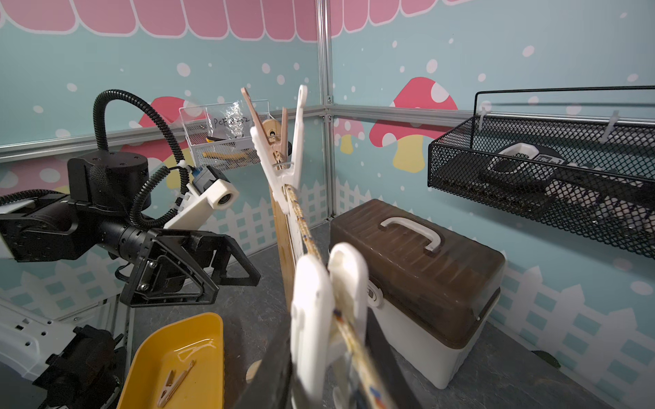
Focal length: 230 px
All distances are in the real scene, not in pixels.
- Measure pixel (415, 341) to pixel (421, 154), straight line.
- 422 millimetres
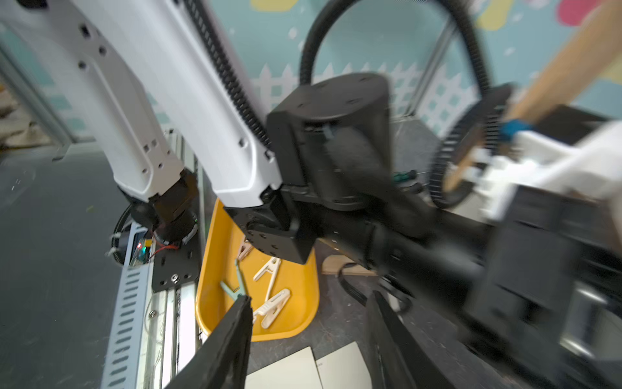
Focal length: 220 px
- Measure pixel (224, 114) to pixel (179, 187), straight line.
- 217 millimetres
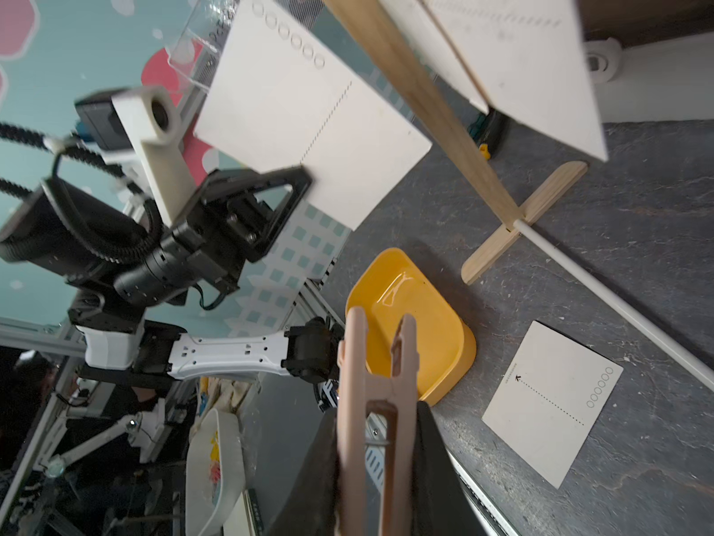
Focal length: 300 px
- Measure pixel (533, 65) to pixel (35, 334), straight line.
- 786 millimetres
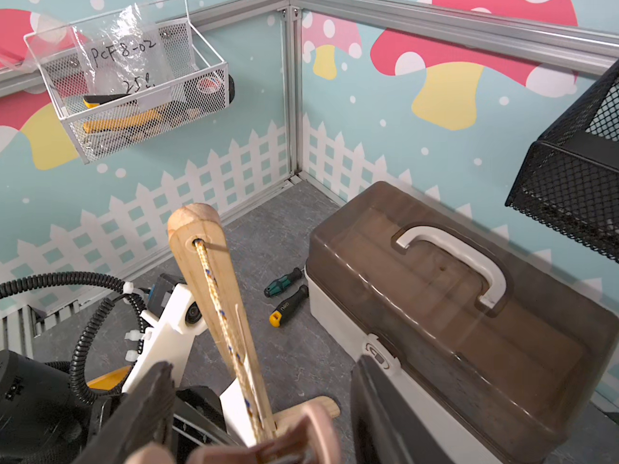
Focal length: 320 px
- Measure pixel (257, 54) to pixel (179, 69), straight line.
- 228 millimetres
